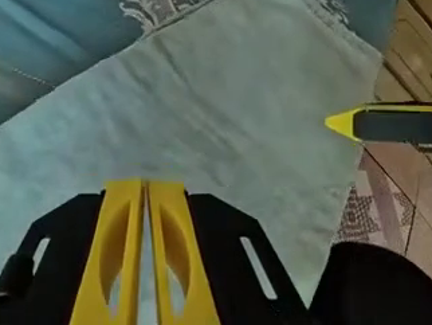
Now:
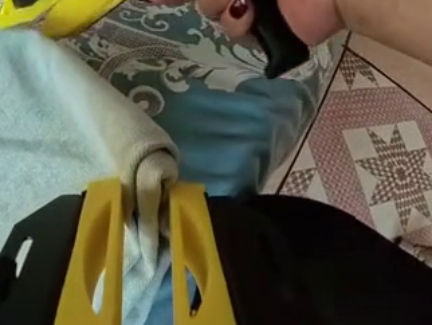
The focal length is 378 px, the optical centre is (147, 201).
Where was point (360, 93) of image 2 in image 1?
hidden
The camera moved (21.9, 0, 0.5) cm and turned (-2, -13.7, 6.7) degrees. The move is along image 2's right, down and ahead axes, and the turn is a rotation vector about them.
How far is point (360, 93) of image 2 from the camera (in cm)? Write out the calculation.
Match in image 1: hidden, so can't triangulate
Depth by eye ≈ 114.5 cm
